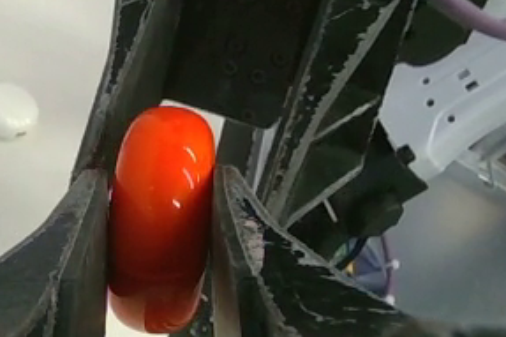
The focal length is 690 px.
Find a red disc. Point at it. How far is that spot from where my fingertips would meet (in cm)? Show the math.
Where the fingertips would meet: pixel (158, 181), depth: about 14.9 cm
Red disc: pixel (164, 164), depth: about 13.4 cm
Ahead = object depth - fingertip depth = 13.4 - 14.9 = -1.5 cm
Right of the fingertips: about 0.1 cm
Down from the fingertips: about -0.5 cm
Total distance = sqrt(ahead^2 + right^2 + down^2) = sqrt((-1.5)^2 + 0.1^2 + (-0.5)^2) = 1.6 cm
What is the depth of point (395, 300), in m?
0.618
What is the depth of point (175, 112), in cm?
14.7
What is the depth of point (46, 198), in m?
0.511
